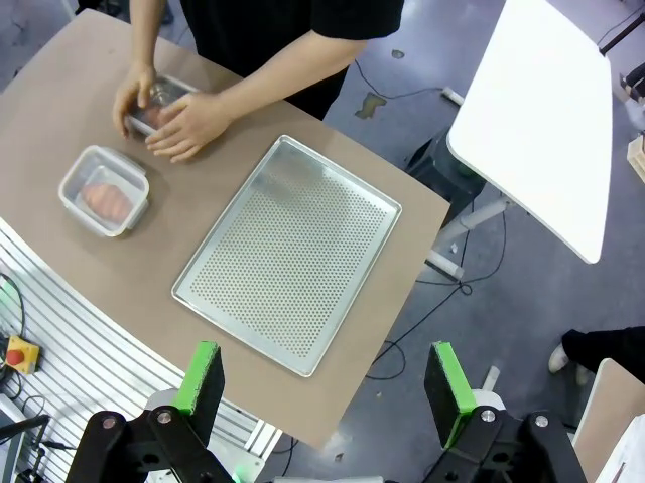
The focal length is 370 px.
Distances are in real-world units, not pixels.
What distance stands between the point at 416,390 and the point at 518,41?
5.055ft

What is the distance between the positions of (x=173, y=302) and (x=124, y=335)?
217 millimetres

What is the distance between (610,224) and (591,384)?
114.3 cm

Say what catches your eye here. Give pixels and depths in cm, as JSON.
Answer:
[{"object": "container", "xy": [70, 181], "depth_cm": 60.8}]

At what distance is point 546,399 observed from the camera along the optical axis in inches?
66.16

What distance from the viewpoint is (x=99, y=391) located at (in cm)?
69.2

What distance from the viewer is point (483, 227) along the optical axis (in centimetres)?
181.0

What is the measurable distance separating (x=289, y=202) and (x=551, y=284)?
1.806 meters

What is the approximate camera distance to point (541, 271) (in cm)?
183.6

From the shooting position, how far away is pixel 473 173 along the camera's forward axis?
1353 mm

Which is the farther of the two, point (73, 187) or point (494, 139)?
point (494, 139)

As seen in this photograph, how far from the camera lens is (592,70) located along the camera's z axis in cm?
110.6

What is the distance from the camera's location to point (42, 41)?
1566 mm

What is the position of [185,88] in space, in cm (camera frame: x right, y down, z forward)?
(-29.5, -34.6, 68.8)

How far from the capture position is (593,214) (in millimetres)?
900

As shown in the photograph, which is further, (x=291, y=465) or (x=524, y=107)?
(x=291, y=465)

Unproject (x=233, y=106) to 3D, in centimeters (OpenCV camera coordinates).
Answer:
(-16.6, -26.3, 61.8)

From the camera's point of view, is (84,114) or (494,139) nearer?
(84,114)
